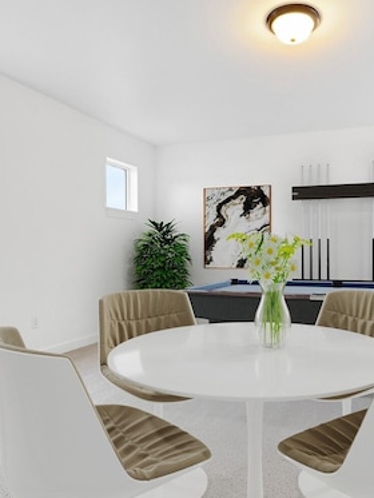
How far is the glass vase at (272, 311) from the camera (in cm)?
158.3
